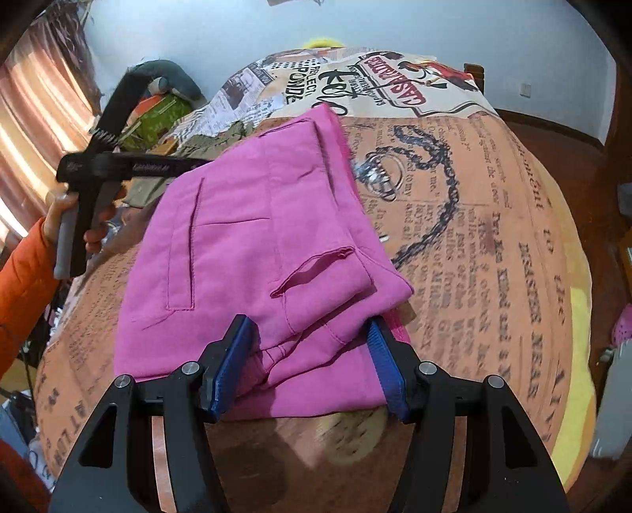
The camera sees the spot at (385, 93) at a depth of 30.4 centimetres.
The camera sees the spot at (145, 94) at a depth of 106.4 centimetres.
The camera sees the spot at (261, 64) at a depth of 51.5 centimetres.
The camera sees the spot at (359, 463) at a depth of 7.9 centimetres.
